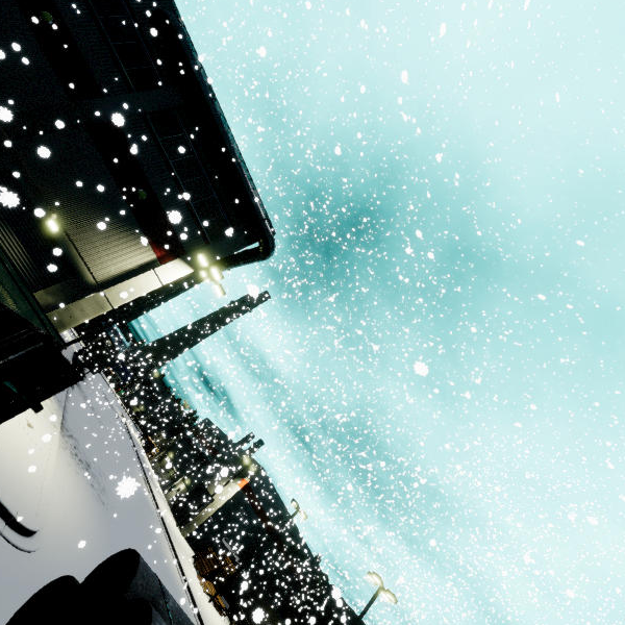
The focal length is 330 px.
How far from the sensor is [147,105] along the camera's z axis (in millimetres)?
16670

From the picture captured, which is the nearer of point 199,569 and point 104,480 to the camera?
point 104,480

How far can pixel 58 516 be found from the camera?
11.8 metres

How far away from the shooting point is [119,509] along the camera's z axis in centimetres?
1984

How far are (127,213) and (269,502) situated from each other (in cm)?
3949

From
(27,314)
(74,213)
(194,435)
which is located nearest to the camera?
(27,314)

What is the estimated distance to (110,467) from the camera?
25.0 m

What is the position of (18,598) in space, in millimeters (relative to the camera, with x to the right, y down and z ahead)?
(-6544, 6338, 7384)

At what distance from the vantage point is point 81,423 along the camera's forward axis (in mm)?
24679

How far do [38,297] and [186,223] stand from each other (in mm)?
7567

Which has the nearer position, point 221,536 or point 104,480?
point 104,480

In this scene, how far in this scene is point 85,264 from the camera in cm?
1529

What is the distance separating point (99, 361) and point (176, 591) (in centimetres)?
2864

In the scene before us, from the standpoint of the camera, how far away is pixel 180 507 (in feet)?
138

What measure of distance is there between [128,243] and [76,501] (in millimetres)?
11784

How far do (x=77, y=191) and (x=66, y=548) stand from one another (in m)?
14.3

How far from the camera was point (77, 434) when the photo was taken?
70.2ft

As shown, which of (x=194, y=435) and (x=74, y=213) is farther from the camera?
(x=194, y=435)

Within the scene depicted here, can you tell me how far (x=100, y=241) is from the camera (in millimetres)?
15821

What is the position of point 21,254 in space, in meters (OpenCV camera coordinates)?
(-12.76, -2.54, 14.45)

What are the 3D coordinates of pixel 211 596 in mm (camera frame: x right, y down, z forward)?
(-8487, 23770, 28033)

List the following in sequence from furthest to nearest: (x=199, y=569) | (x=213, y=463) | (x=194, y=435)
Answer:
(x=194, y=435), (x=213, y=463), (x=199, y=569)

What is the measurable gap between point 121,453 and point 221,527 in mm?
15017
